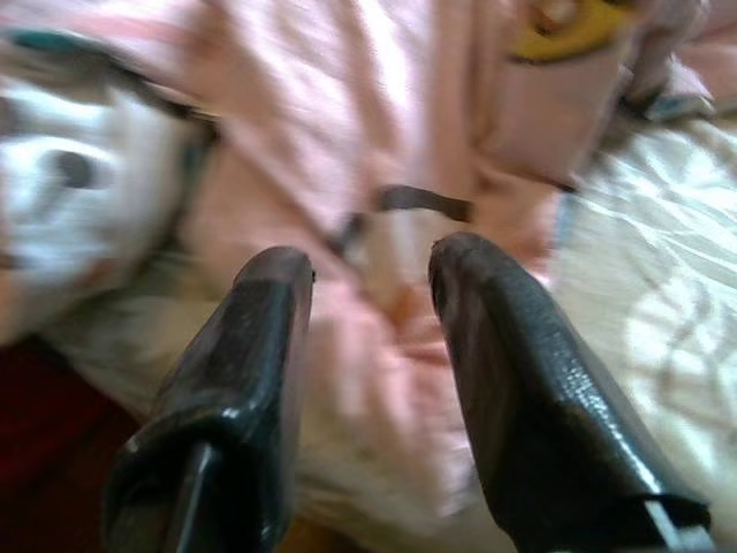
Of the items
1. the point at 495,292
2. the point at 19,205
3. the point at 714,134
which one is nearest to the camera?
the point at 495,292

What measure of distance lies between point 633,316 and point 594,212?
57mm

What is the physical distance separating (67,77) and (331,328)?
0.517 feet

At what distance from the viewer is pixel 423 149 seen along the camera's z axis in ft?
0.666

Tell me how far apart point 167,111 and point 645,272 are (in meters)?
0.230

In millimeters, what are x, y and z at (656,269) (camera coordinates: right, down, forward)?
(136, -2, 209)

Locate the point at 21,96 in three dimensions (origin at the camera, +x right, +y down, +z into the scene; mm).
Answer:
(-141, -73, 188)

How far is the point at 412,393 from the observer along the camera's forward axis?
177mm

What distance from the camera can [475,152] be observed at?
0.688 feet

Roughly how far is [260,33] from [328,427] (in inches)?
6.69

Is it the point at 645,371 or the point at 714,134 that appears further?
the point at 714,134

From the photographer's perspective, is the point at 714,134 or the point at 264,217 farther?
the point at 714,134

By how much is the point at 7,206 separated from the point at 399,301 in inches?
6.03

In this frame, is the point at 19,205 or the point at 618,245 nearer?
the point at 19,205

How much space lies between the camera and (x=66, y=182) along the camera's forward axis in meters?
0.183

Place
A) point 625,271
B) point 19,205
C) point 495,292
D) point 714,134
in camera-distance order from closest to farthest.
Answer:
point 495,292 < point 19,205 < point 625,271 < point 714,134

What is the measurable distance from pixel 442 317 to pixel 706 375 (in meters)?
0.150

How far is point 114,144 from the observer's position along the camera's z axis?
0.197 meters

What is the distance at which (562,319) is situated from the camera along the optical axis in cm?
6.5

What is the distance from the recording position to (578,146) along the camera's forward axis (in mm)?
194

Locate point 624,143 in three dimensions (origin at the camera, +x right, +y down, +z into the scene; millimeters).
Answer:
(145, -71, 251)

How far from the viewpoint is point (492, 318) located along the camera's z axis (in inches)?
2.64

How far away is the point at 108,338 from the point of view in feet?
0.790
